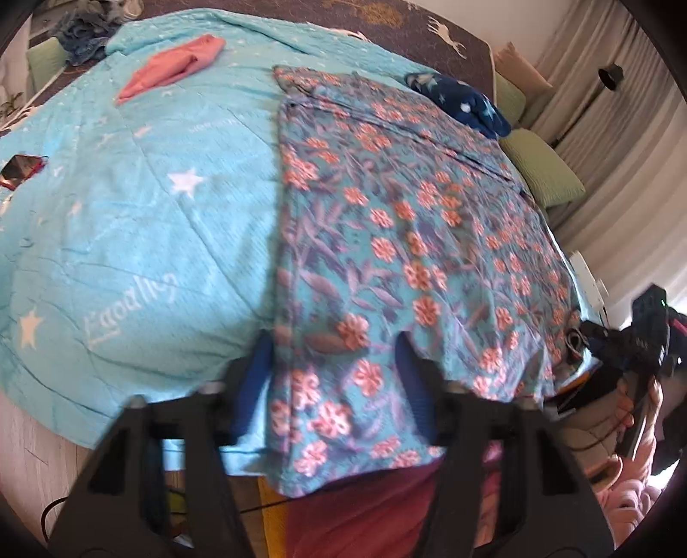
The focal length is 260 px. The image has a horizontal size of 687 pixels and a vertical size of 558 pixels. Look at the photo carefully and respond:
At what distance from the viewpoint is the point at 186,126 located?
18.6cm

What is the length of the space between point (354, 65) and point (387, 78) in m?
0.28

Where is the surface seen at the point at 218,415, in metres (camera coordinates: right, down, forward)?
(-0.034, 0.043, 0.065)

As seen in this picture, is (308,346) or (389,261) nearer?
(308,346)

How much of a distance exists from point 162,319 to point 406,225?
0.16 m

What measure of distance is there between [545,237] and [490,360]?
300 millimetres

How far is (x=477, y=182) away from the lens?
0.924ft

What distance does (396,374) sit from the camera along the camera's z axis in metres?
0.12

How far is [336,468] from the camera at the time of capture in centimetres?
10.0

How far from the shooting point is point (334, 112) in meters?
0.24

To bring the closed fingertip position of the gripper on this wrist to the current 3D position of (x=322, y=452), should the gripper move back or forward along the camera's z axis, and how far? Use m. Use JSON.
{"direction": "back", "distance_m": 0.033}

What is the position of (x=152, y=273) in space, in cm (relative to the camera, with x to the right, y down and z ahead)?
(-9.1, 0.1, 11.1)

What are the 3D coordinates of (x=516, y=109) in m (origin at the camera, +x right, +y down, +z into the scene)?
(1.100, -0.964, 1.063)

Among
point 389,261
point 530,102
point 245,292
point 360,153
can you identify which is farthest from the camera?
point 530,102

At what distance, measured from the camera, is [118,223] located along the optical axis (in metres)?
0.12

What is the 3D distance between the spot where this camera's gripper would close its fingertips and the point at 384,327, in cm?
2.7

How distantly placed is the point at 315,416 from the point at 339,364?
0.03 metres

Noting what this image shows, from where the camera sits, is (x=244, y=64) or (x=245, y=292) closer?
(x=245, y=292)

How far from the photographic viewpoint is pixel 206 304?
0.370 ft

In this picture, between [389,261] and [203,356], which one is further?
[389,261]

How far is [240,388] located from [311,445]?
4.9cm

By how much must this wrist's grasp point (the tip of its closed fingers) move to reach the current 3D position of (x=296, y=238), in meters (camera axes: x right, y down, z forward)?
(-0.019, -0.053, 0.011)

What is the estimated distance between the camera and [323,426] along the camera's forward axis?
102 millimetres

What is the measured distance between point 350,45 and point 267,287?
1003 mm

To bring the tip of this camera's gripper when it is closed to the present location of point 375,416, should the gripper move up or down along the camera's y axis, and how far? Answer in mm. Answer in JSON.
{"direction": "down", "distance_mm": 34}

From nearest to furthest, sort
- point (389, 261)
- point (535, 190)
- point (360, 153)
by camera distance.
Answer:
point (389, 261)
point (360, 153)
point (535, 190)

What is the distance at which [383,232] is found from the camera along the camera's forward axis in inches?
6.53
